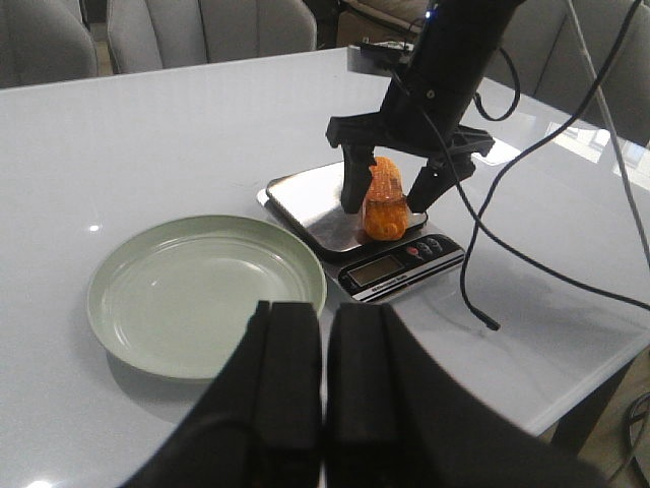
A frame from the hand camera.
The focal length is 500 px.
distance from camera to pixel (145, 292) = 440 millimeters.
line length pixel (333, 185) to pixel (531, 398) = 285 millimeters.
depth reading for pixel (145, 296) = 437 millimeters.
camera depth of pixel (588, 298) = 505 millimeters.
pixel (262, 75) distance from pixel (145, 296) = 578 millimeters.
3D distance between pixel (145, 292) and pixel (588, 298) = 428 millimeters.
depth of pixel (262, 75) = 909 millimeters.
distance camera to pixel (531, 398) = 403 millimeters.
